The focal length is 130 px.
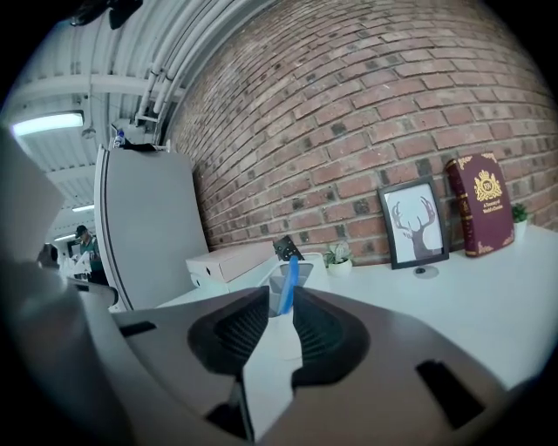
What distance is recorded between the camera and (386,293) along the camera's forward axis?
0.650 ft

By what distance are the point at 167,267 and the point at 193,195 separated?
43.9 centimetres

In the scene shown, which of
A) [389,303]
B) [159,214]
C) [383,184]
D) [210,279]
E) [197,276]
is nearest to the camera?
[389,303]

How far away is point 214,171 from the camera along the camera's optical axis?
0.688 m

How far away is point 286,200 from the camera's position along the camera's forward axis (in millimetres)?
461

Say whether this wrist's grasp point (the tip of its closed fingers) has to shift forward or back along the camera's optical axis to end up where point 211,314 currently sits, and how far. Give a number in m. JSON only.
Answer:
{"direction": "back", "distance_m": 0.052}

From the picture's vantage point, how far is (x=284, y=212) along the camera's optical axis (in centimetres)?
47.2

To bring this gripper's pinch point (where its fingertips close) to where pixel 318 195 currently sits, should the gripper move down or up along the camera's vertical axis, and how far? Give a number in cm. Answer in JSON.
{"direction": "up", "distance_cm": 13.6}

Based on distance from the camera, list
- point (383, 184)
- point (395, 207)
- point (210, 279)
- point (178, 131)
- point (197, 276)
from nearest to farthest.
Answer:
point (395, 207), point (383, 184), point (210, 279), point (197, 276), point (178, 131)

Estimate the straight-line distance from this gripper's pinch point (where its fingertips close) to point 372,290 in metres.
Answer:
0.251

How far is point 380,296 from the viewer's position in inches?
7.87

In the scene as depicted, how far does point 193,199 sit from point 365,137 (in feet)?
2.884

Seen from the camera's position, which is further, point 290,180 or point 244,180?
point 244,180

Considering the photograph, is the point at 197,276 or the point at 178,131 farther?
the point at 178,131

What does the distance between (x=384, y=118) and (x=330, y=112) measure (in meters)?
0.155

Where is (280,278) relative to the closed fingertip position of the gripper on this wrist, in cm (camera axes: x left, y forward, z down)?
(-0.6, 13.9, 5.7)

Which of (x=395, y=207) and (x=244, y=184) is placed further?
(x=244, y=184)

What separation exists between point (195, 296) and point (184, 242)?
35.1 centimetres

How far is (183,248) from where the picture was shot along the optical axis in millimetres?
613

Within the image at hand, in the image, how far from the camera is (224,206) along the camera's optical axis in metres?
0.676

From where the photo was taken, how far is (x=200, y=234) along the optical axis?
0.709 metres

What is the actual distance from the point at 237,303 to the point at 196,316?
2.8 cm

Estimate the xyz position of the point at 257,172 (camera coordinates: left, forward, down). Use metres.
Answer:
(0.095, 0.510, -0.201)

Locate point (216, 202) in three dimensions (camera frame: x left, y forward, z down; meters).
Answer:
(0.373, 0.715, -0.116)

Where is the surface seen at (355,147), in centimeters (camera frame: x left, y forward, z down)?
(-20.6, 30.7, -20.7)

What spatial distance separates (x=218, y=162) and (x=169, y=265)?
0.604 m

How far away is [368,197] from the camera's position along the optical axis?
31.5 centimetres
